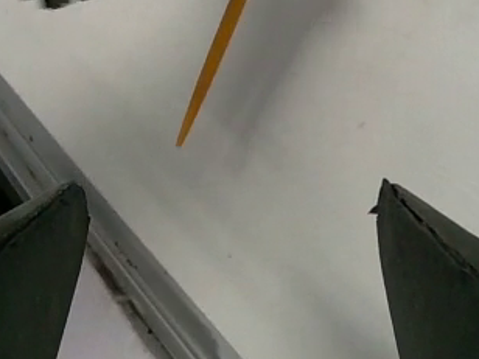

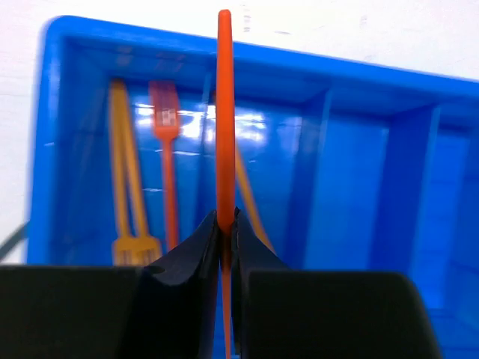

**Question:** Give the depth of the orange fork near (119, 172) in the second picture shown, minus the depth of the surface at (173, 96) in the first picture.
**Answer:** -13.0 centimetres

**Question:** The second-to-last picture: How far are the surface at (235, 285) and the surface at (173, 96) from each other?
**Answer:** approximately 12.1 centimetres

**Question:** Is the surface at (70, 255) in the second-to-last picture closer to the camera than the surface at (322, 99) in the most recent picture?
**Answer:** yes

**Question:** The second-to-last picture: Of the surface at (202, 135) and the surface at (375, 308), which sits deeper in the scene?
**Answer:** the surface at (202, 135)

